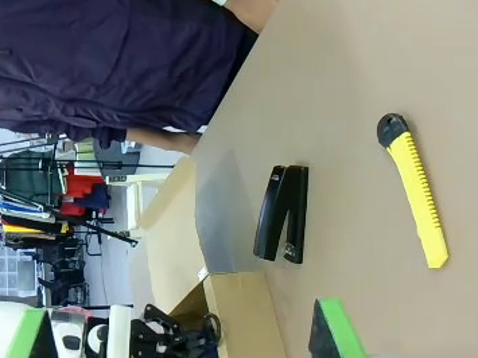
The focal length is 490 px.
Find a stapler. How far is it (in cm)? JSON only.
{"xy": [280, 213], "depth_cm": 55.8}
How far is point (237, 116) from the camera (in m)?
0.738
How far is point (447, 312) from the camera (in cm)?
35.9
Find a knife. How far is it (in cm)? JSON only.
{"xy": [412, 189], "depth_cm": 39.4}
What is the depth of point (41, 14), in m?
0.690
